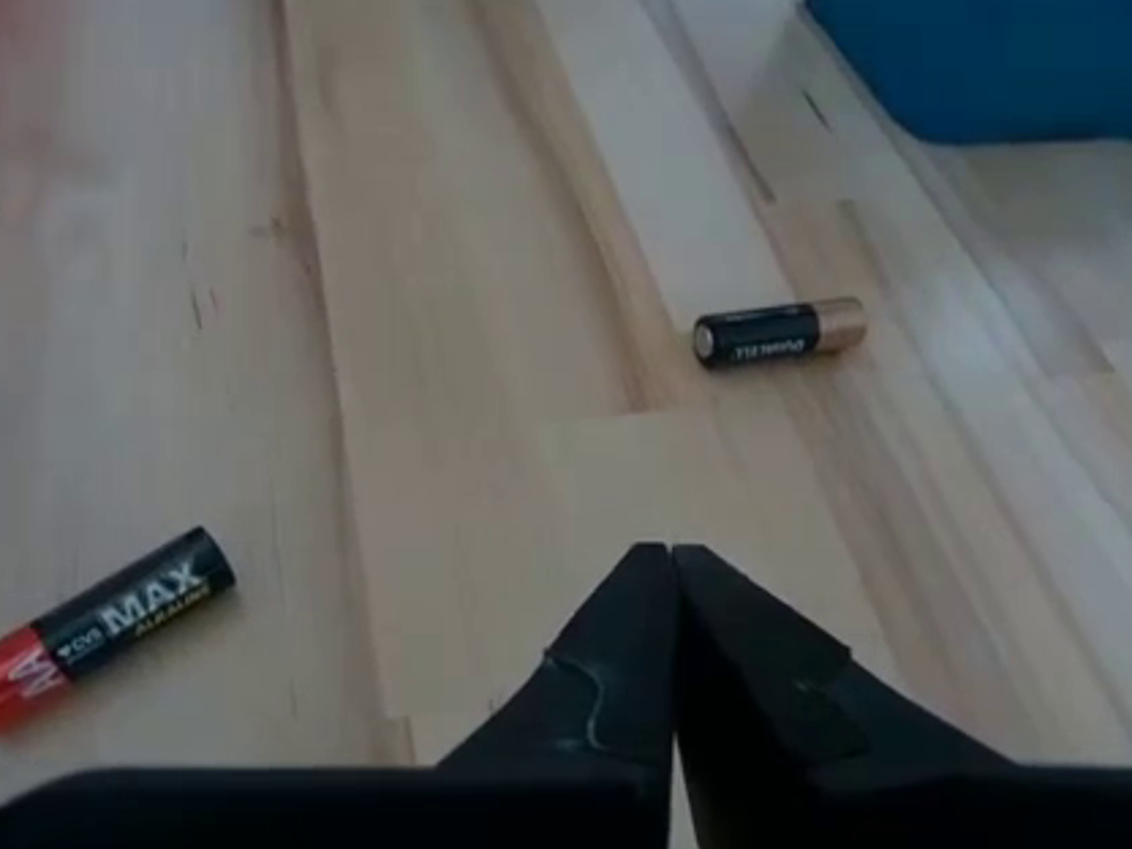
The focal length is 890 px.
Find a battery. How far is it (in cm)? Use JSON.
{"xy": [20, 673], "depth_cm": 15.5}
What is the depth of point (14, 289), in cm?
21.6
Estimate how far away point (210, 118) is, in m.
0.265
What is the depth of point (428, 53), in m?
0.303
